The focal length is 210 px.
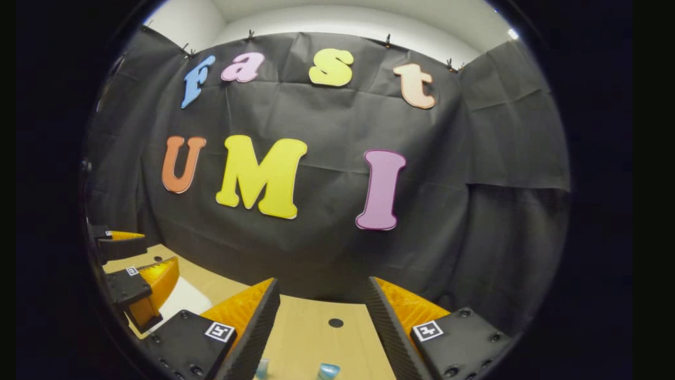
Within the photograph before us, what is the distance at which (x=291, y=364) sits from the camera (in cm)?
36.5

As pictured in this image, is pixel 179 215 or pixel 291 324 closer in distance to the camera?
pixel 291 324

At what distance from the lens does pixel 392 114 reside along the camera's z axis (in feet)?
2.56

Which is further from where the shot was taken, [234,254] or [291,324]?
[234,254]

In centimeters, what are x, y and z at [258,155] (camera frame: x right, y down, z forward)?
(-29.6, -15.3, 75.5)

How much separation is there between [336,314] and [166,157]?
113.8cm

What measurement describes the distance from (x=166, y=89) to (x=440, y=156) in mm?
1558

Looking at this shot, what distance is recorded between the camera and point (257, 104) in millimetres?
756

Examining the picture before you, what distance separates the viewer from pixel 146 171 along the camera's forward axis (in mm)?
797

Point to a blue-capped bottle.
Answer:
(327, 375)

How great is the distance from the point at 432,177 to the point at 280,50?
93.4cm

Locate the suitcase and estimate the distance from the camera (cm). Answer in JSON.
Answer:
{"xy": [186, 297], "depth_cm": 52.6}

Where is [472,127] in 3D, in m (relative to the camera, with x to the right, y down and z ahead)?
(0.655, -0.355, 0.833)

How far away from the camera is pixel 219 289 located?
2.181ft

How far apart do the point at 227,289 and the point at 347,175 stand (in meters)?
0.70

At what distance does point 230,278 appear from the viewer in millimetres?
766

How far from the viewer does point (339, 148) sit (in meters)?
0.76

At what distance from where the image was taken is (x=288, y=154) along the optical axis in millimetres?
748
